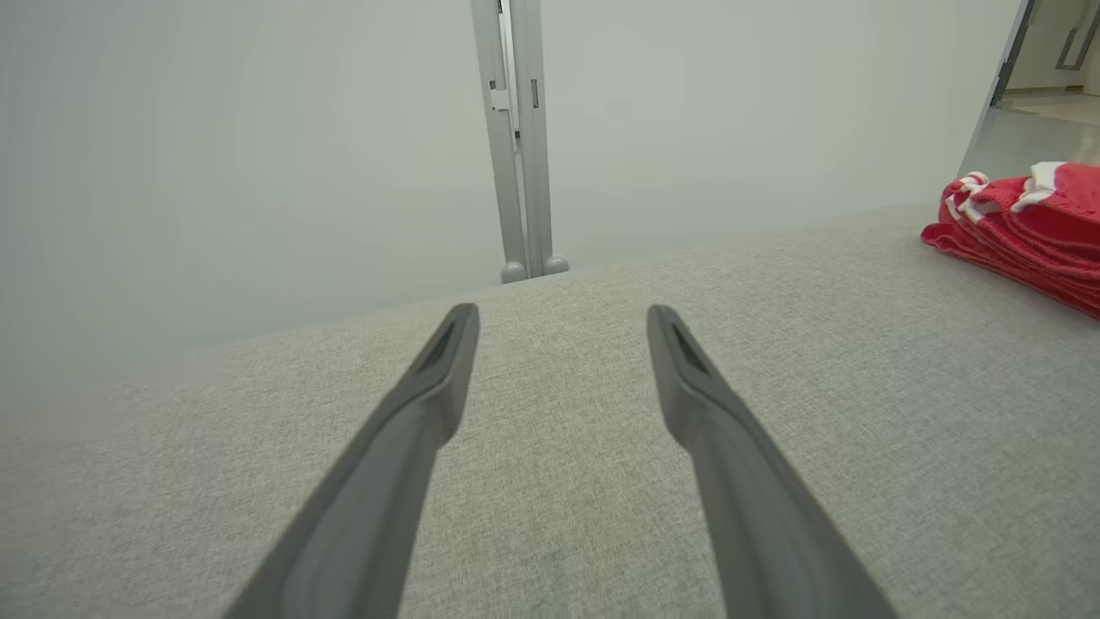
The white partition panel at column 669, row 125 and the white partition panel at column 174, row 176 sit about 65.3 cm from each other.
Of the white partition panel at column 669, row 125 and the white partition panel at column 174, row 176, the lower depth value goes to the white partition panel at column 174, row 176.
